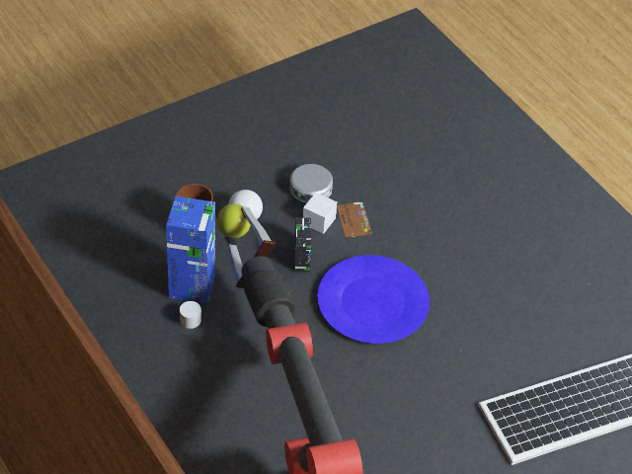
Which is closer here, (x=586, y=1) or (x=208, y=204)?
(x=208, y=204)

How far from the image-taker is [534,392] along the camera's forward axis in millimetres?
2457

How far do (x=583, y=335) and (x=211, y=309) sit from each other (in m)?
0.691

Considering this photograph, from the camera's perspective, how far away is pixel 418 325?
2.542m

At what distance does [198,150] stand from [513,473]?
94.1 centimetres

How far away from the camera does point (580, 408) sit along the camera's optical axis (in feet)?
7.994

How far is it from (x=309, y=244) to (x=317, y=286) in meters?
0.087

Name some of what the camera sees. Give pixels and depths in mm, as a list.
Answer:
- box (302, 244): 2575 mm
- keyboard (562, 410): 2432 mm

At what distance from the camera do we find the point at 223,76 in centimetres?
396.5

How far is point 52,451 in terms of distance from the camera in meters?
2.515

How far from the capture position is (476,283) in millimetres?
2633

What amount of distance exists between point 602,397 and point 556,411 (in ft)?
0.305

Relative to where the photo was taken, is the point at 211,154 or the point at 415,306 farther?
the point at 211,154

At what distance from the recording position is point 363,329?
99.82 inches

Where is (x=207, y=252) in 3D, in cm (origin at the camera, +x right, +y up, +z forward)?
(-19.3, -2.7, 246.1)

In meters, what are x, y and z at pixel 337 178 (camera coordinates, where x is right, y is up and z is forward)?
(0.043, 0.119, 2.795)

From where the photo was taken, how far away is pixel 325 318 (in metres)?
2.540

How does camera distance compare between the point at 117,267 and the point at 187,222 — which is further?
the point at 117,267
